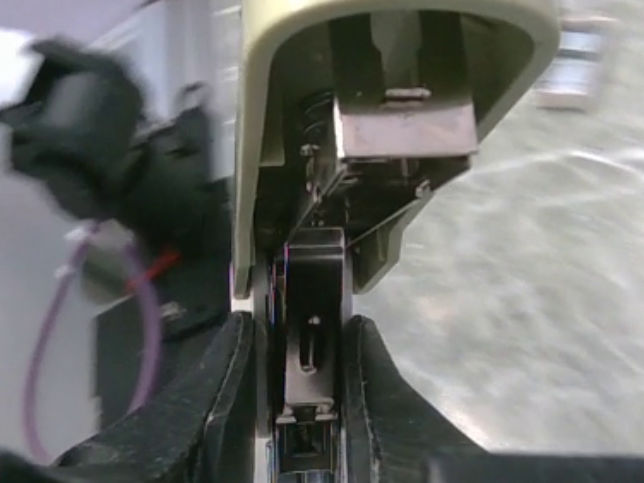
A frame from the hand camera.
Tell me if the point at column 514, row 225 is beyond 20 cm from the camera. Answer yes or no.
yes
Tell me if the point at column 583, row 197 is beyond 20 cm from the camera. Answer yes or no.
yes
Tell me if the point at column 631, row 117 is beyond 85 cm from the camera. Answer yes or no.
no
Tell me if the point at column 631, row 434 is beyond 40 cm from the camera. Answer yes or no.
no
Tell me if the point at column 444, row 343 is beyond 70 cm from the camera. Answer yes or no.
no
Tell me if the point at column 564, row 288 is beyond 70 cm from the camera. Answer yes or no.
no
